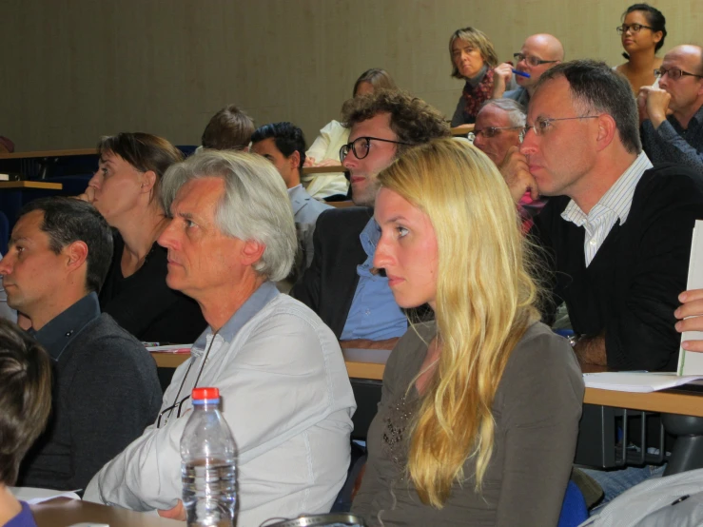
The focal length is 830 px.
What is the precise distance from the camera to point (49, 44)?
9.59 m

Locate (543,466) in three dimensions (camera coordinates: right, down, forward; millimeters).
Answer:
(316, 334, 1372)

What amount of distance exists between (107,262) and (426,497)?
1555mm

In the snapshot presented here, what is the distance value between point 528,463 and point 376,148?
198cm

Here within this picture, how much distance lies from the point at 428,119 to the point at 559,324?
100cm

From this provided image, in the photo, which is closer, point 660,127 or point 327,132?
point 660,127

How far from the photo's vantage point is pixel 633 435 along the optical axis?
6.82 feet

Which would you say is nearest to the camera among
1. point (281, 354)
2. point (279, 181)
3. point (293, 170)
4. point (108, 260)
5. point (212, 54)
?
point (281, 354)

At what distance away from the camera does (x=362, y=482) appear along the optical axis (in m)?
1.69

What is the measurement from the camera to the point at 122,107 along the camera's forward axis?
9.24 m

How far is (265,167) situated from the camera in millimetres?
2242

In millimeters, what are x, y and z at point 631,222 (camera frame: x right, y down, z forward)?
(822, -122, 2453)

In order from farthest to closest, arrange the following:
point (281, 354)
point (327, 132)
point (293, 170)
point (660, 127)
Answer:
point (327, 132), point (293, 170), point (660, 127), point (281, 354)

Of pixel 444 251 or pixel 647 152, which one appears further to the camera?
pixel 647 152

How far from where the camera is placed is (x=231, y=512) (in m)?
1.65

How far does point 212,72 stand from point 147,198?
5.53 m

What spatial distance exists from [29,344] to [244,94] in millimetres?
7663

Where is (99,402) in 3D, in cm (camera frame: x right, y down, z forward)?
(-64, 35, 210)

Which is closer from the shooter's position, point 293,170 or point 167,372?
point 167,372

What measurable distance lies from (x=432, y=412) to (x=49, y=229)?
1.59m

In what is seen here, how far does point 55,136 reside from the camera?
9.59m

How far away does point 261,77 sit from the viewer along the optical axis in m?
8.52

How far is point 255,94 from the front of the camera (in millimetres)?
8531
